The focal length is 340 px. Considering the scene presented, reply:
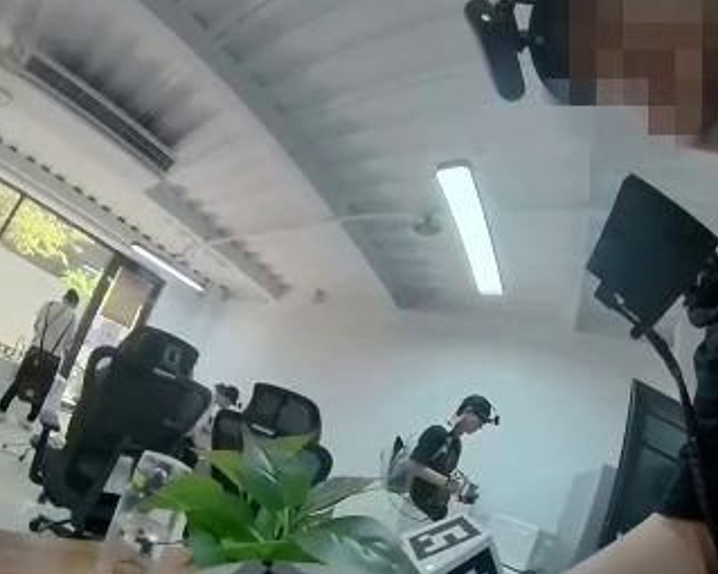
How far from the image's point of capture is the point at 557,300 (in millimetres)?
3062

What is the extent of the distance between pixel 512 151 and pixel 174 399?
7.458 ft

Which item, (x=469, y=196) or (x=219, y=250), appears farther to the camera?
(x=219, y=250)

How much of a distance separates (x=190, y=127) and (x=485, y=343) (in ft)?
10.478

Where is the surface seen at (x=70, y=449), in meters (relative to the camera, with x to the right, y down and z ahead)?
(-1.020, 0.531, 0.828)

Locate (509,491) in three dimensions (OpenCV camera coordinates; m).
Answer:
(1.313, 1.540, 2.425)

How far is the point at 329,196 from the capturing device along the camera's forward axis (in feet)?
9.100

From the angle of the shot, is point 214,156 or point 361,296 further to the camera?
point 361,296

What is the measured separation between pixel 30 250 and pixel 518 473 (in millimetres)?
6168

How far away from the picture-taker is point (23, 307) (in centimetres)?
321.0

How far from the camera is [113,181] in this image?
11.362 feet

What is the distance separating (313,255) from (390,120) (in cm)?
193.8

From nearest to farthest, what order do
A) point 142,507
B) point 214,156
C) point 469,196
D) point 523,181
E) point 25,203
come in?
1. point 142,507
2. point 469,196
3. point 523,181
4. point 214,156
5. point 25,203

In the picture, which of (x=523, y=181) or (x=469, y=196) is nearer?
(x=469, y=196)

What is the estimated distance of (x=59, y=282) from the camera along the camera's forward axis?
368.6 centimetres

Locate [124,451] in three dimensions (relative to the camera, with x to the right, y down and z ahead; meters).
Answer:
(-0.824, 0.556, 0.914)

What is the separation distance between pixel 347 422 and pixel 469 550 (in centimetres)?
335.5

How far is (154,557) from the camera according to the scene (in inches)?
8.65

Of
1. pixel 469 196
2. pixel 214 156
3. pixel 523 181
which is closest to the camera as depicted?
pixel 469 196

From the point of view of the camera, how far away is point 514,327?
3.285m

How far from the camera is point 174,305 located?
4916 millimetres

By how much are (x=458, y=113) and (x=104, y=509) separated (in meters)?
2.630

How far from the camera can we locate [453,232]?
291.9 cm
